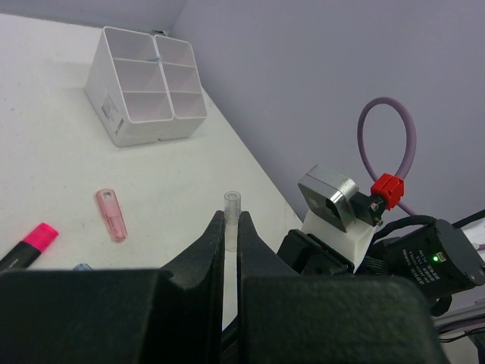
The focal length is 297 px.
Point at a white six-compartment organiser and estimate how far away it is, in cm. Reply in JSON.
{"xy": [106, 91], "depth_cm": 49.8}
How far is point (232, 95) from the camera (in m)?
0.825
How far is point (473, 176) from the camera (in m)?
0.575
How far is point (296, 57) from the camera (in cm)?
70.0
